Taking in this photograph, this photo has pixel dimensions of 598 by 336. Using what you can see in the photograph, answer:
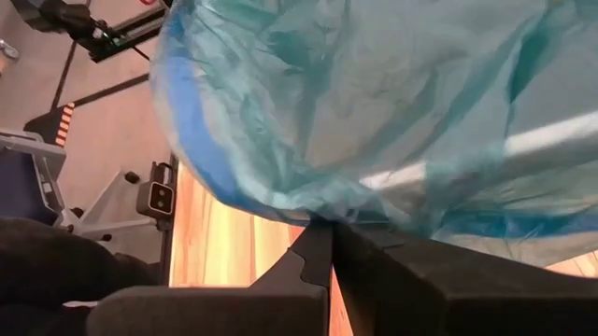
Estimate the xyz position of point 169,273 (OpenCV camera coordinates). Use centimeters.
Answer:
(-19.2, 15.2, 44.2)

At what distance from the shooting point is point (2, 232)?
2.355 feet

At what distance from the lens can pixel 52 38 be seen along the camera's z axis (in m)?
2.72

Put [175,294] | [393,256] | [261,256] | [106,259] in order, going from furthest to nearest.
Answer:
[106,259] → [261,256] → [393,256] → [175,294]

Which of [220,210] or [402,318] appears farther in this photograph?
[220,210]

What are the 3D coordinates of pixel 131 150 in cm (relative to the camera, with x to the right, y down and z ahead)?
(-97.7, -11.0, 173.4)

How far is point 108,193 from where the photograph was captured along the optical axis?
156.4cm

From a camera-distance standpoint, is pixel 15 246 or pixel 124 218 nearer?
pixel 15 246

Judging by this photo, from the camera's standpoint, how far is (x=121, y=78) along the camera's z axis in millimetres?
2071

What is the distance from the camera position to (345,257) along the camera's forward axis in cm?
9.1

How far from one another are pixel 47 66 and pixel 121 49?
2.58 meters

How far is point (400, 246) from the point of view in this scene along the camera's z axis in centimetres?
6.8

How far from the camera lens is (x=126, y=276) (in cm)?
97.1

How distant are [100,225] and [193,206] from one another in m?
1.28

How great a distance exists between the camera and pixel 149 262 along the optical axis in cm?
137.1

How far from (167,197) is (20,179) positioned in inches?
36.89

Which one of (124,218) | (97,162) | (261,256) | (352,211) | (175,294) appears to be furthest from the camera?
(97,162)

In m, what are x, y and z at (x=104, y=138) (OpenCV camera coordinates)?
(-1.230, -0.195, 1.880)

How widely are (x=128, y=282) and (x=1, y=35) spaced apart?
371.9 cm

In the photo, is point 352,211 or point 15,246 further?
point 15,246

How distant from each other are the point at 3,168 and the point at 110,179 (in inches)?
26.31

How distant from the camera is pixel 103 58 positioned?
2.404 ft

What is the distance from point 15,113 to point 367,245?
335.8 centimetres
